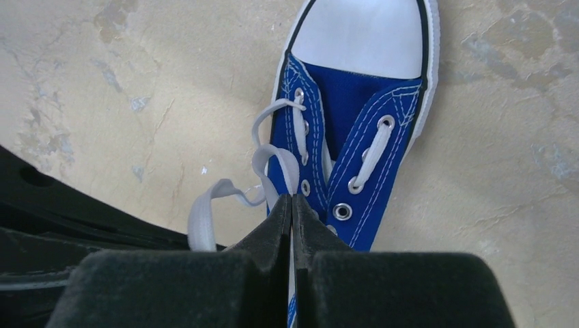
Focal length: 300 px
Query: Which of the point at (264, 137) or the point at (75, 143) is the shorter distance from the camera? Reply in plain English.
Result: Comparing the point at (264, 137) and the point at (75, 143), the smaller distance from the camera belongs to the point at (264, 137).
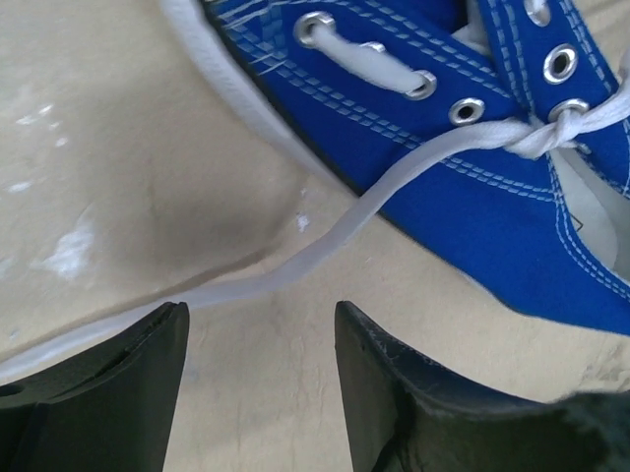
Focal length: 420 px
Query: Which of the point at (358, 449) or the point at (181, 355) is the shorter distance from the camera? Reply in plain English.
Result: Comparing the point at (358, 449) and the point at (181, 355), the smaller distance from the camera belongs to the point at (358, 449).
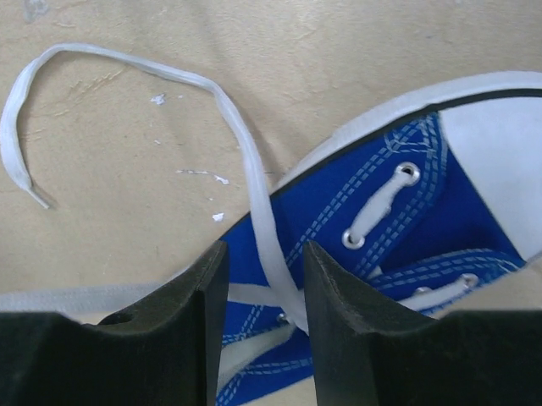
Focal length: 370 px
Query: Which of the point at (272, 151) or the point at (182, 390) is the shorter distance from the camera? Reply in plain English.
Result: Comparing the point at (272, 151) and the point at (182, 390), the smaller distance from the camera belongs to the point at (182, 390).
